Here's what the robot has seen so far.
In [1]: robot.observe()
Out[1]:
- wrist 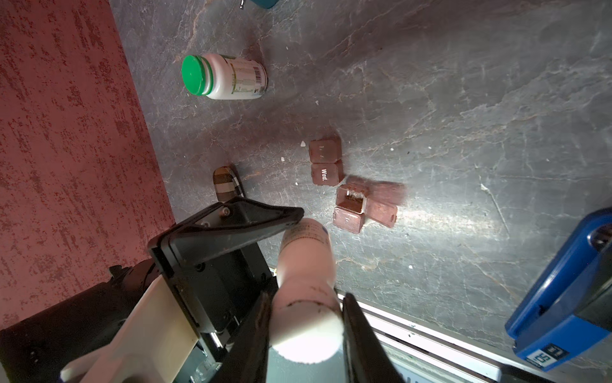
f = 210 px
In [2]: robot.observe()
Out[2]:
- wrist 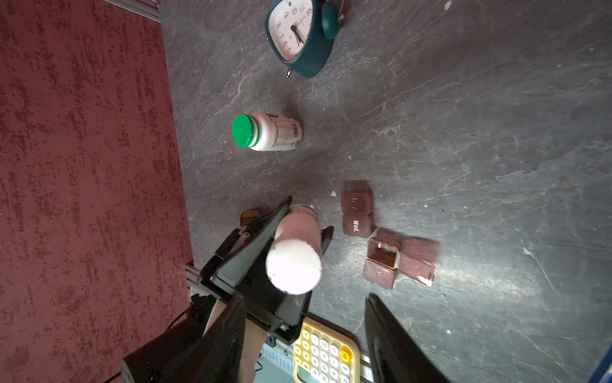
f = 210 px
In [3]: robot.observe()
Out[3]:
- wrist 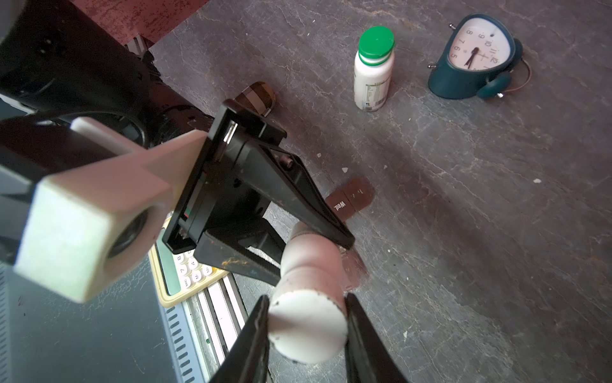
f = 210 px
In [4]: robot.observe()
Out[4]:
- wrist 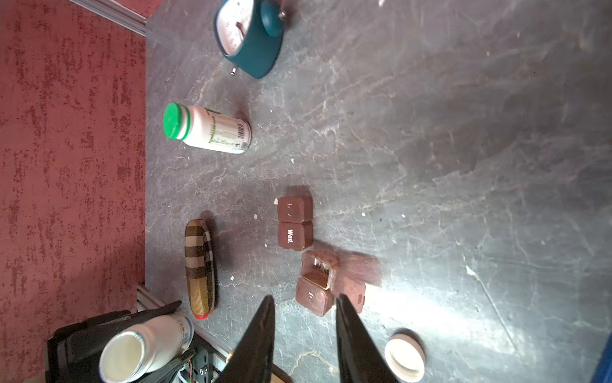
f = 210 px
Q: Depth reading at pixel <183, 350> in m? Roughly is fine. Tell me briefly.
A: Depth: 0.18 m.
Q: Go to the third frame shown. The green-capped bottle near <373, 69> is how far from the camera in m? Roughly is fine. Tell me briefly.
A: The depth is 0.26 m.
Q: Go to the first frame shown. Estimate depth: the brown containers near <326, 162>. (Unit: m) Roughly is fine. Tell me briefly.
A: Estimated at 0.28 m.
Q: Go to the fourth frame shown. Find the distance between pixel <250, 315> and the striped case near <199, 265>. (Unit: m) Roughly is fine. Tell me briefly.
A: 0.12 m
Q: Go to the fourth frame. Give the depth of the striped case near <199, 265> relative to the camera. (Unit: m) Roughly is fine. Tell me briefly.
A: It's roughly 0.36 m from the lens.
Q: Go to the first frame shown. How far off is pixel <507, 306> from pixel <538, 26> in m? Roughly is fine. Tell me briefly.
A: Estimated: 0.25 m.
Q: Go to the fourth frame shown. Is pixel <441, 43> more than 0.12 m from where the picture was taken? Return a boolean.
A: True
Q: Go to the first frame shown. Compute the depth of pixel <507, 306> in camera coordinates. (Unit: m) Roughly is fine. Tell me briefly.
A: Close to 0.24 m.
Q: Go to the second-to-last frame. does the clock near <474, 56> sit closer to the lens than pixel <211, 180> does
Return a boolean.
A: False
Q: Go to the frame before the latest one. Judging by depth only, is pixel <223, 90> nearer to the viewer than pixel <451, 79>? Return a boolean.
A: False
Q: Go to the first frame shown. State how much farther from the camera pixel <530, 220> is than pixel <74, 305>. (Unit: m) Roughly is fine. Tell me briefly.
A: The gap is 0.05 m.
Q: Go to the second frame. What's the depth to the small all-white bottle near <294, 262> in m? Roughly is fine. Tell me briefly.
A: Roughly 0.12 m.
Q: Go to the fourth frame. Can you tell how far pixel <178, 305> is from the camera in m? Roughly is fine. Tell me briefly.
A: About 0.19 m.
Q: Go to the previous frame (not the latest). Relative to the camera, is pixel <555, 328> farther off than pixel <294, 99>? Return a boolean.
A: False
